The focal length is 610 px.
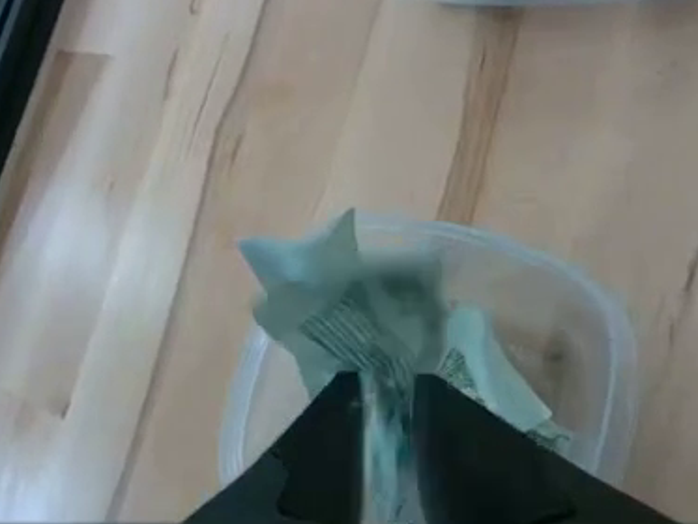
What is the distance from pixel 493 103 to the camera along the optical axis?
0.202 m

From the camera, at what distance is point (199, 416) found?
218mm

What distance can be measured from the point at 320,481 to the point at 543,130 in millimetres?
156

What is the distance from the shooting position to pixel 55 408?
0.812 feet

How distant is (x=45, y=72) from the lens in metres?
0.303

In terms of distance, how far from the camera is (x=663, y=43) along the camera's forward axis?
184mm

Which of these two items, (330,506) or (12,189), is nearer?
(330,506)

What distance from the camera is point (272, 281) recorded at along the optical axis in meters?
0.134

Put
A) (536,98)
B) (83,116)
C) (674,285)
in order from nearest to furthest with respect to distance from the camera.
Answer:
1. (674,285)
2. (536,98)
3. (83,116)

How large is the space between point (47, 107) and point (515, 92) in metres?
0.225

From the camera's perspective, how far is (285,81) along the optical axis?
0.785 feet

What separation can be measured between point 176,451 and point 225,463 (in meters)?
0.026

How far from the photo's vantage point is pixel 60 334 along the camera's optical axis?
25.6 cm

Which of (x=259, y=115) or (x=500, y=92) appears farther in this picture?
(x=259, y=115)

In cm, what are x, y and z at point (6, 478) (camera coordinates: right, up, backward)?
(-14.7, -9.2, -24.9)

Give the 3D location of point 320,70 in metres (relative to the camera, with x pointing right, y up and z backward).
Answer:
(-0.011, 0.073, -0.234)

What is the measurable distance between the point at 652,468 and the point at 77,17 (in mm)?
314
